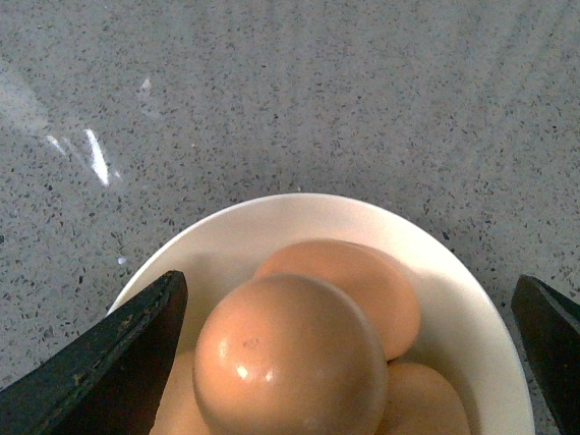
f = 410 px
Hey, is the cream bowl at pixel (472, 324) within 30 mm of your fingertips right now? Return a boolean. false
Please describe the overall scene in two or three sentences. A pale, cream-coloured bowl holding several smooth, brownish-orange, egg-like objects rests on a grey surface. Two dark, ridged gripper fingers extend into view from the lower left and lower right, on either side of the objects.
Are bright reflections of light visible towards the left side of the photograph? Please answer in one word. Yes
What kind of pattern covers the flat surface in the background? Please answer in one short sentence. The surface is covered with fine, dark and light speckles.
